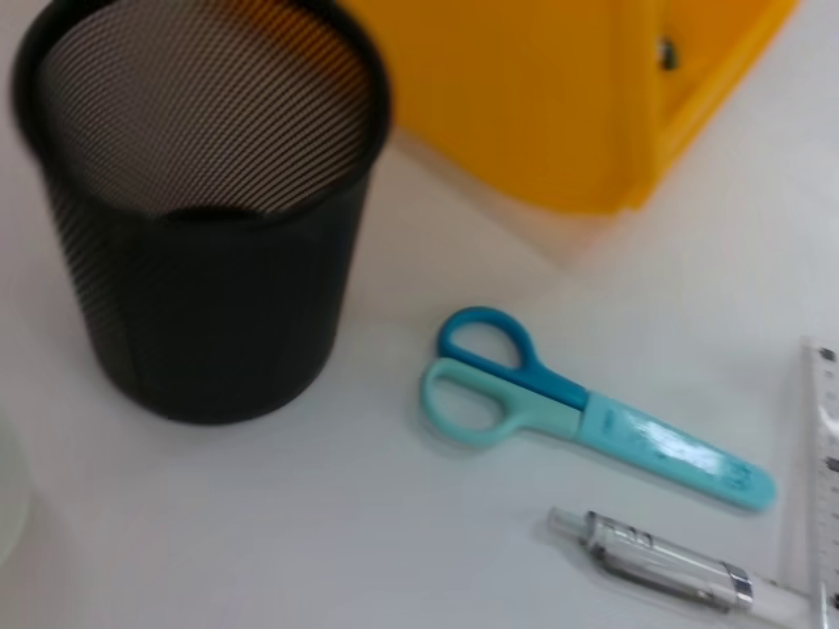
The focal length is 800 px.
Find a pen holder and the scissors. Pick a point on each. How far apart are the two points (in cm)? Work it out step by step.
Pen holder: pixel (205, 134), depth ≈ 23.7 cm
Scissors: pixel (540, 400), depth ≈ 26.1 cm
Offset across the image ≈ 13.1 cm
Depth offset = 26.1 - 23.7 = 2.4 cm
Distance = √(offset across the image² + depth offset²) = √(13.1² + 2.4²) = 13.3 cm
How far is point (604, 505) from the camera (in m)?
0.256
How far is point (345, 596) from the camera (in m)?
0.228
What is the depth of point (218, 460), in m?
0.241
